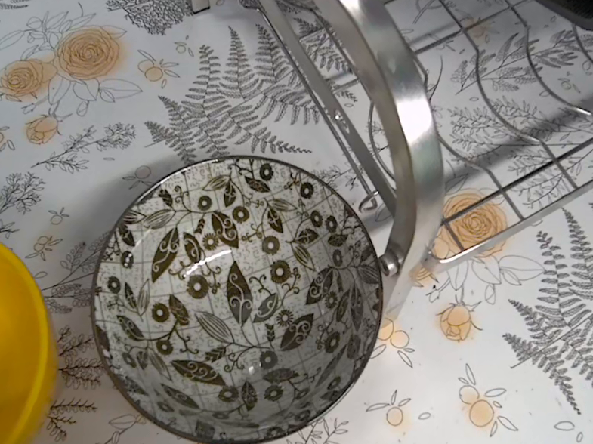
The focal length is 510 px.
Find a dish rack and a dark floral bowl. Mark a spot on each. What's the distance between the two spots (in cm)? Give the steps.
Dish rack: pixel (413, 147), depth: about 15.1 cm
Dark floral bowl: pixel (236, 300), depth: about 25.6 cm
Gap in the image plane: about 7.8 cm
Depth gap = 25.6 - 15.1 = 10.5 cm
Distance = sqrt(gap in the image plane^2 + depth gap^2) = sqrt(7.8^2 + 10.5^2) = 13.1 cm
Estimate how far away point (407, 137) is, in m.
0.150
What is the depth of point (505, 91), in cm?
32.8
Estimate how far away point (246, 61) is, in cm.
32.5
